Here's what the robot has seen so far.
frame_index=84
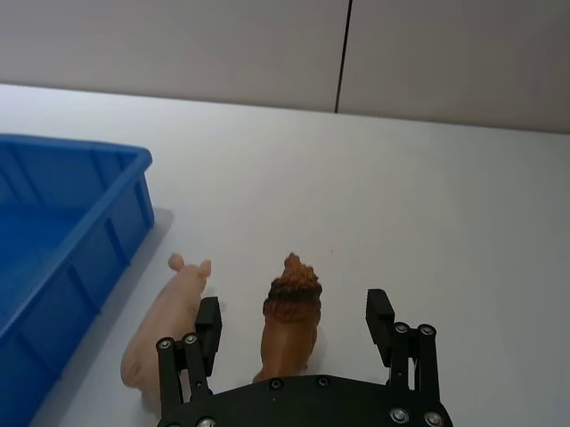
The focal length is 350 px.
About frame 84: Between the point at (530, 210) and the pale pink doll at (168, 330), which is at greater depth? The point at (530, 210).
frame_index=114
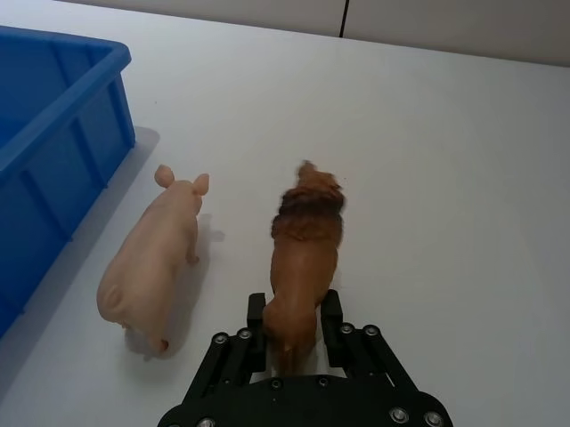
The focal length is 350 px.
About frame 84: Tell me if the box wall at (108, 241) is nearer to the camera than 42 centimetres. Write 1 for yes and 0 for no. 1
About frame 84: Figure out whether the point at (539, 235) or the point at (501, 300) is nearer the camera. The point at (501, 300).
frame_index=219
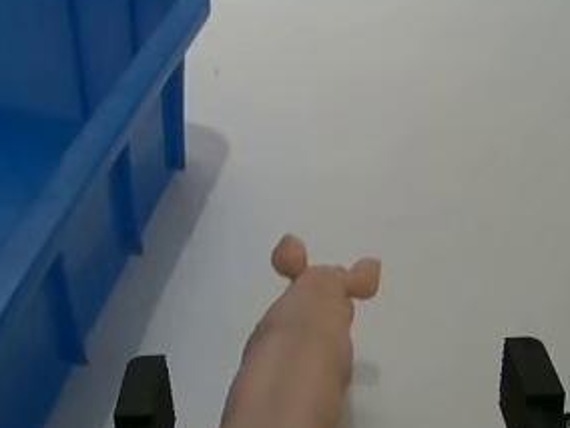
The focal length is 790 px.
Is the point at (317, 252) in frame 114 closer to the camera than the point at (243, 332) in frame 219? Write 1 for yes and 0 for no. 1
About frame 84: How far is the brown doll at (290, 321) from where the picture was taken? 19.9 centimetres.
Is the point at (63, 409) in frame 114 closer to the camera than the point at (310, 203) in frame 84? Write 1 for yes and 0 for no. 1
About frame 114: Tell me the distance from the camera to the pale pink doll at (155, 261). 15.1 centimetres.
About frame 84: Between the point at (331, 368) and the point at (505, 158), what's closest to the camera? The point at (331, 368).
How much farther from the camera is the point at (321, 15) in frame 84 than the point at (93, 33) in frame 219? 15.6 centimetres.
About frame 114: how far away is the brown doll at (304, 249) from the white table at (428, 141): 21.3 centimetres.
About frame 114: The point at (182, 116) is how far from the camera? 31.3 centimetres.
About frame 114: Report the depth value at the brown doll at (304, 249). 16.0 centimetres.
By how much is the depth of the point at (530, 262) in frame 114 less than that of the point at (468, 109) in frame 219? 12.8 centimetres.
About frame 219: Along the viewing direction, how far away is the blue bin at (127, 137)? 22.9 centimetres.
